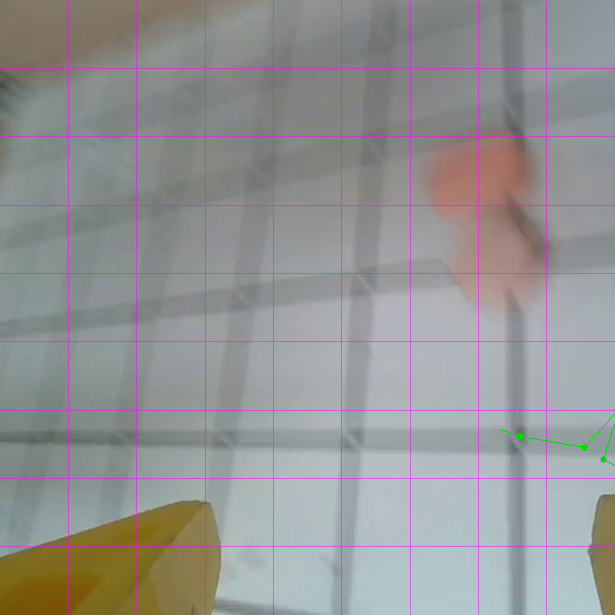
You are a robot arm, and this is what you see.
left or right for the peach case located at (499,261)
right
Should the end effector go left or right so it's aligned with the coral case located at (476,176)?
right
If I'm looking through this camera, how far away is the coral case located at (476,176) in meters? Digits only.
0.357
